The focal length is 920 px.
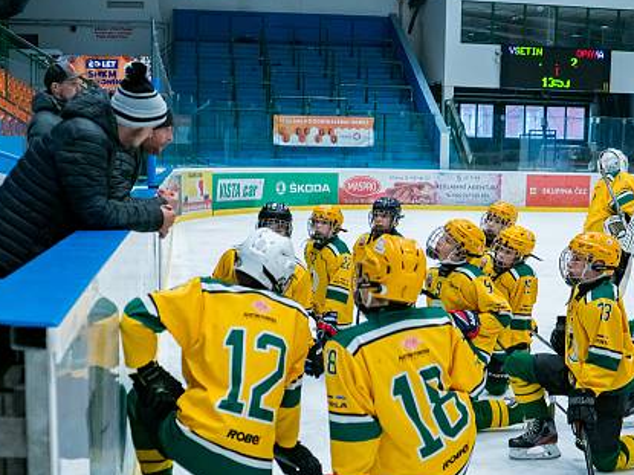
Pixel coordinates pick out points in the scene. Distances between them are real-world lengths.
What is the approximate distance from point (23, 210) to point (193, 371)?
83 cm

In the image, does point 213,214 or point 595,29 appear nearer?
point 213,214

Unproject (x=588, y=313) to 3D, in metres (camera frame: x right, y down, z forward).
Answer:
(1.25, 0.35, 4.21)

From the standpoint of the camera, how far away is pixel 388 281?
9.24 feet

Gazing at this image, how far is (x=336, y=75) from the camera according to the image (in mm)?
25797

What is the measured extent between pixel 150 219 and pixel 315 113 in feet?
58.8

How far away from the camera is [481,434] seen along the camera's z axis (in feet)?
16.1

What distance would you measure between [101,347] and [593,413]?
7.86ft

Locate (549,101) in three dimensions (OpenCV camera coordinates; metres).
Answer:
(6.64, -3.87, 26.62)

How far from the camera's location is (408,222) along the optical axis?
639 inches

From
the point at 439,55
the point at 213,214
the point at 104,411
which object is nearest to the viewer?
the point at 104,411

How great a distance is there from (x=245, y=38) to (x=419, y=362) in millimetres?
24671

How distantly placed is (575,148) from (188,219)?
28.5ft

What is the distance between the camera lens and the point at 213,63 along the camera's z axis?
84.5 ft

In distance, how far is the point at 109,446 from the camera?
2.65 meters

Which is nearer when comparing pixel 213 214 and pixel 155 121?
pixel 155 121

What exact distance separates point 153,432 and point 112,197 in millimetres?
816

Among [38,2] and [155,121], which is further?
[38,2]

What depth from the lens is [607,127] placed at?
20783 mm

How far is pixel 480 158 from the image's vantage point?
19714 mm

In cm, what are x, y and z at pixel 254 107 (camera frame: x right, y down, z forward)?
(-129, -267, 1923)

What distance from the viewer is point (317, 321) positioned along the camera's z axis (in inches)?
226

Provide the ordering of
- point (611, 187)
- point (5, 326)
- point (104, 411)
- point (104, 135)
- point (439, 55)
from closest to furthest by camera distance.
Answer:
point (5, 326) → point (104, 411) → point (104, 135) → point (611, 187) → point (439, 55)
